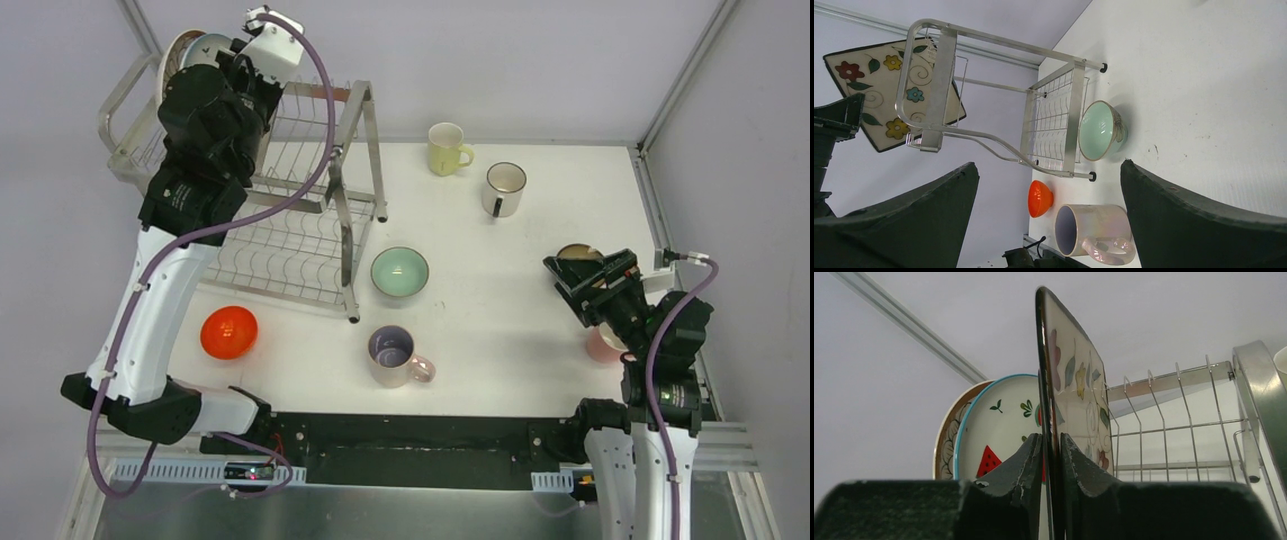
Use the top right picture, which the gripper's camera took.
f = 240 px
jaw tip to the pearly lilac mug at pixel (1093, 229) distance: 0.285 m.
